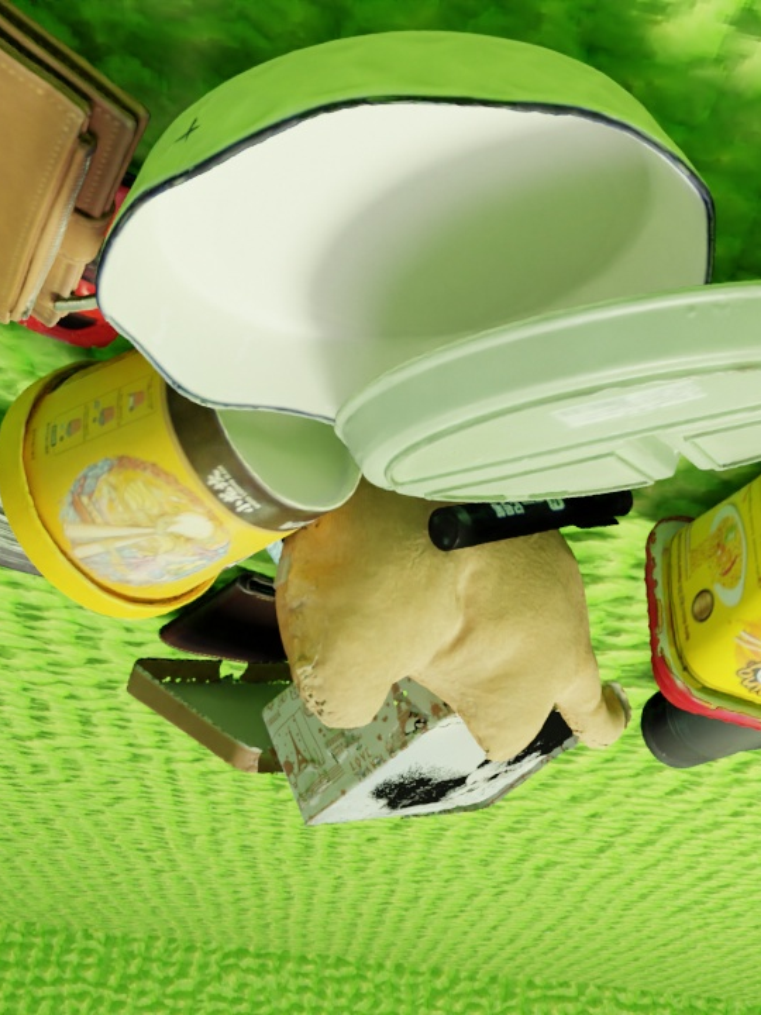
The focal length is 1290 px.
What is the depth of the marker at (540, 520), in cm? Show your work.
Edges: (427, 532), (633, 499)
Real size across the line of sight ≈ 9.9 cm
Size in the image = √((633 - 427)² + (532 - 499)²) = 209 px
Depth = focal length × real size / size in the image = 1290 × 9.9 / 209 = 61.1 cm
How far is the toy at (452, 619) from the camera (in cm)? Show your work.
Edges: (278, 624), (619, 694)
Real size across the line of sight ≈ 17.3 cm
Size in the image = √((619 - 278)² + (694 - 624)²) = 348 px
Depth = focal length × real size / size in the image = 1290 × 17.3 / 348 = 64.1 cm
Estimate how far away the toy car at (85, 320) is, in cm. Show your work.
Edges: (134, 173), (25, 327)
Real size across the line of sight ≈ 7.4 cm
Size in the image = √((134 - 25)² + (327 - 173)²) = 189 px
Depth = focal length × real size / size in the image = 1290 × 7.4 / 189 = 50.5 cm
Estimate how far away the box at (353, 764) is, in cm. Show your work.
Edges: (127, 690), (578, 741)
Real size across the line of sight ≈ 28.0 cm
Size in the image = √((578 - 127)² + (741 - 690)²) = 454 px
Depth = focal length × real size / size in the image = 1290 × 28.0 / 454 = 79.6 cm
